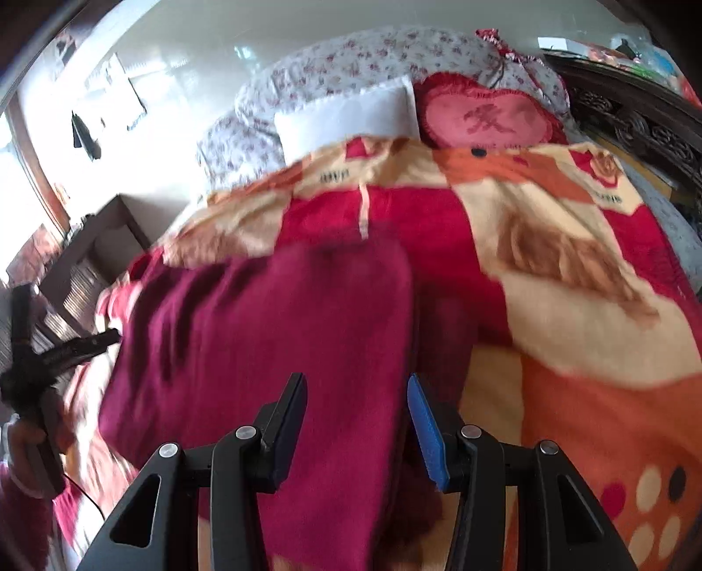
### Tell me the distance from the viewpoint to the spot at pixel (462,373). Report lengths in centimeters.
14.2 centimeters.

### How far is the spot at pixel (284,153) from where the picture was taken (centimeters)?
67.0 centimeters from the camera.

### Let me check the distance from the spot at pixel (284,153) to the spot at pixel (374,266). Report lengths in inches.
roughly 26.3 inches

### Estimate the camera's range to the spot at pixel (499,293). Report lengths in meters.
Estimated at 0.187 meters.

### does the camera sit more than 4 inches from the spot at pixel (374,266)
Yep

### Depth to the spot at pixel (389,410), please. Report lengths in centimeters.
13.4 centimeters or so.

